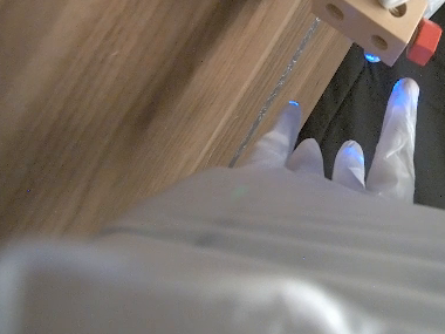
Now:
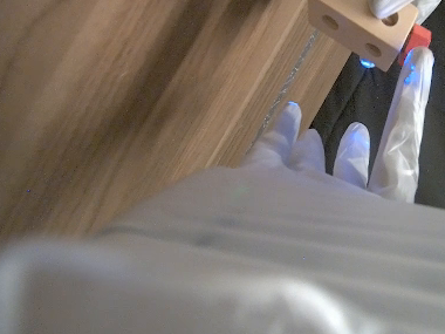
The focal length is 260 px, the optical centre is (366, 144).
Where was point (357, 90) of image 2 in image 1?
[355, 87]
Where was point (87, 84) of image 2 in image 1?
[74, 62]
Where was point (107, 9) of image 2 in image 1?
out of view
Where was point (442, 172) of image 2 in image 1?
[438, 171]
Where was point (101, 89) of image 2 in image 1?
[89, 68]
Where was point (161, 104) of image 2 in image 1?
[153, 89]
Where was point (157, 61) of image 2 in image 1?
[150, 42]
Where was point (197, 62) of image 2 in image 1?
[192, 47]
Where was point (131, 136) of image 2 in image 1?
[121, 120]
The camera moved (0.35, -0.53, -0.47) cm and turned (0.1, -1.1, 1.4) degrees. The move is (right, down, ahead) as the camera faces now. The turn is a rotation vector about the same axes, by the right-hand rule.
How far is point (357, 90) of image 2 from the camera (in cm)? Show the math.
Match in image 1: (355, 87)
Lens distortion: small
With the camera's turn undone = (355, 87) rotated by (-0.1, 1.1, -1.4) degrees = (359, 88)
Disparity in x = 359 − 357 = 2 px, too small to triangulate
Estimated depth ≈ 63.9 cm
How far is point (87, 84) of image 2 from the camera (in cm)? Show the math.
Match in image 1: (74, 62)
Lens distortion: small, but non-square pixels can throw off triangulation
Estimated depth ≈ 14.4 cm
